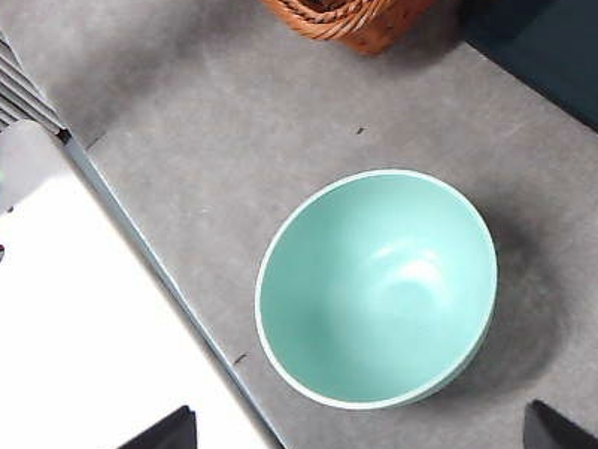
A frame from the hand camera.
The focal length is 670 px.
For the bowl seen at (x=378, y=281), what's the left/right correction for the gripper in cm?
Right: 1.1 centimeters.
How far must the end effector travel sideways and vertically to aim directly at the basket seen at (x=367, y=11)?
[A] right: 0.5 centimeters, up: 6.7 centimeters [B] right: 0.5 centimeters, down: 6.7 centimeters
A
Estimate the distance from the camera to the basket.
[A] 21.1 centimeters [B] 37.3 centimeters
B
